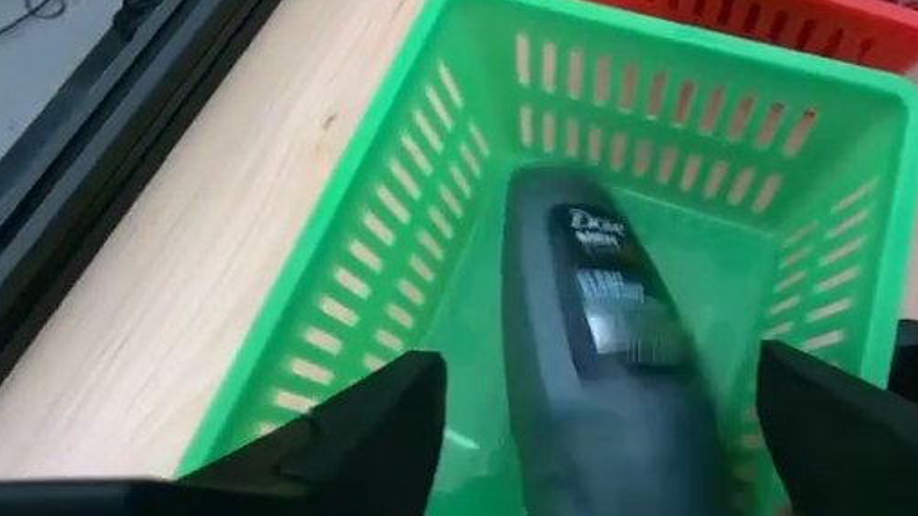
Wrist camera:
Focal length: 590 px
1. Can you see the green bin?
yep
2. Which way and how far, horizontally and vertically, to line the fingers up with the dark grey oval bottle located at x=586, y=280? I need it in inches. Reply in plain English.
That's 0.1 inches left and 0.4 inches up.
